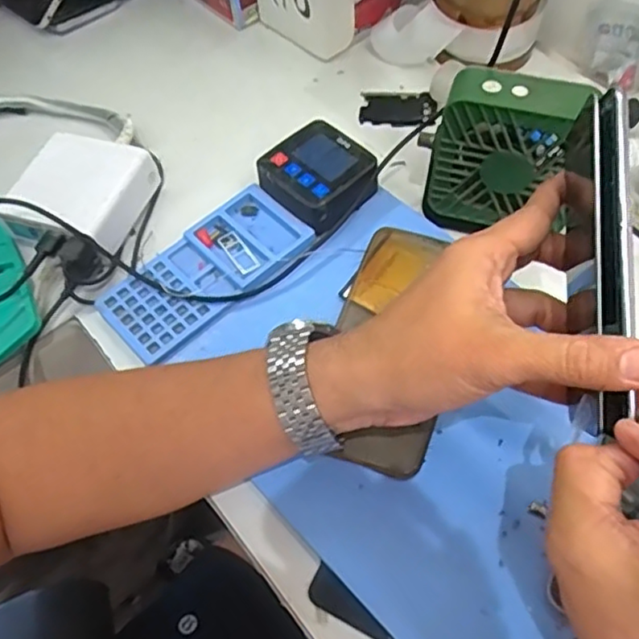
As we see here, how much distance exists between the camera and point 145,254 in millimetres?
464

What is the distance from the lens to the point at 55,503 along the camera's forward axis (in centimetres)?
33.5

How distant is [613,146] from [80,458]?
0.302 m

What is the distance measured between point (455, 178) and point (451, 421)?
0.544 ft

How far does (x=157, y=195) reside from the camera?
0.495 m

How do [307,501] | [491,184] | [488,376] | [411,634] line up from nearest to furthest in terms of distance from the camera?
[488,376]
[411,634]
[307,501]
[491,184]

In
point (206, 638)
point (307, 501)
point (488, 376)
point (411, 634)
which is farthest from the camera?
point (206, 638)

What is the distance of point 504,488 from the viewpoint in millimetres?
361

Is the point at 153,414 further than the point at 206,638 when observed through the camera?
No

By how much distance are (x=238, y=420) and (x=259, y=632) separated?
320 millimetres

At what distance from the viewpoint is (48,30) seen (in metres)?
0.609

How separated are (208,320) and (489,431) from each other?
19.6 centimetres

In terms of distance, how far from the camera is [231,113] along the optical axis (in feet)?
1.884

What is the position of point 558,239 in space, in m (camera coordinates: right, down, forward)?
(0.131, -0.044, 0.345)

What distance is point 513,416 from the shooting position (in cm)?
37.7

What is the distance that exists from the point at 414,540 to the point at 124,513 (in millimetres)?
163

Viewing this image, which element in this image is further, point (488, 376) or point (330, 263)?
point (330, 263)

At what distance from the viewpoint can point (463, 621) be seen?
0.326 metres

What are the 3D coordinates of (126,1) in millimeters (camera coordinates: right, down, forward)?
(-197, -325, 641)

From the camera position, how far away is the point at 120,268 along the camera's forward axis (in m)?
0.459

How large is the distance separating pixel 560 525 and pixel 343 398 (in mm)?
108

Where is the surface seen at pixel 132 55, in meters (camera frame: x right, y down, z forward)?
(-0.188, -0.266, 0.631)

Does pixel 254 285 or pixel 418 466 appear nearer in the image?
pixel 418 466
